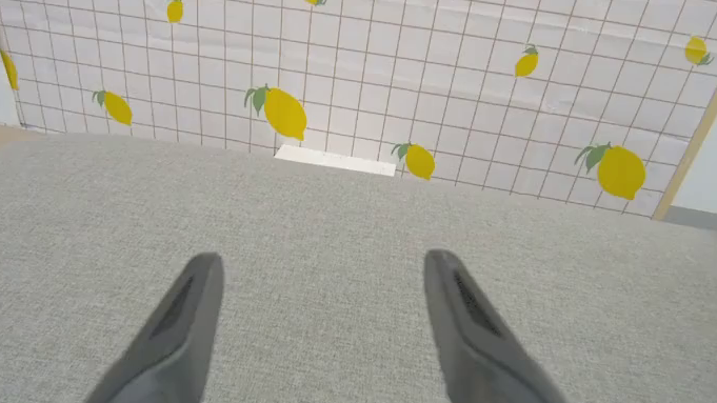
Q1. Looking at this photo, what's the depth of the spot at pixel (39, 383)?
A1. around 20.6 centimeters

Q2. Taking the spot at pixel (2, 257) as the closer one, how much farther is the spot at pixel (322, 194)?
A2. around 11.1 centimeters

Q3. Roughly how far is the spot at pixel (161, 34) from the spot at pixel (25, 100) in the actual scene?
A3. around 36.3 centimeters

Q4. Is the spot at pixel (161, 34) or is the spot at pixel (559, 278) the farther one from the camera?
A4. the spot at pixel (161, 34)

Q5. Judge whether the spot at pixel (25, 100) lies more than 41 centimeters away from the camera. Reply YES or NO.
A5. YES

Q6. What's the range from the camera to the spot at pixel (563, 170)?
A6. around 93.9 centimeters

Q7. Measure the straight-line distance from the spot at pixel (563, 170) to the spot at pixel (39, 383).
A7. around 89.4 centimeters

